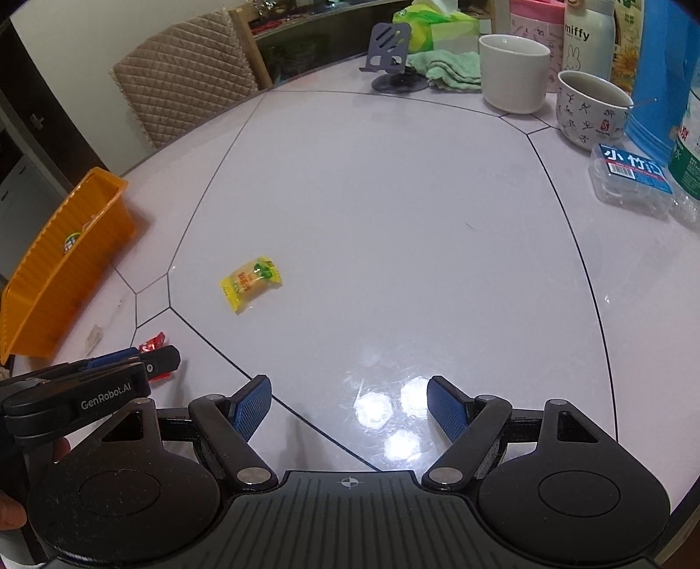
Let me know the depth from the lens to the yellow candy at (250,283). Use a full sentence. The estimated depth of the yellow candy at (250,283) from the camera is 23.8 cm.
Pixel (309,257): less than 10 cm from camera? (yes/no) no
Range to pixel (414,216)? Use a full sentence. Seen from the camera, pixel (414,216) lies at a depth of 25.2 cm.
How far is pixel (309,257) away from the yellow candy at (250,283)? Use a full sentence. The segment joining pixel (309,257) and the yellow candy at (250,283) has a length of 5.0 cm.
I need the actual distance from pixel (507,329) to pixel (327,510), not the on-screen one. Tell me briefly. The distance of pixel (507,329) from pixel (327,510) is about 17.7 cm.
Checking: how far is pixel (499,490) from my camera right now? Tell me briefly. From the lens, pixel (499,490) is about 5.0 cm away.
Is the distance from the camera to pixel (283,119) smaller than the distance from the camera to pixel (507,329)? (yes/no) no
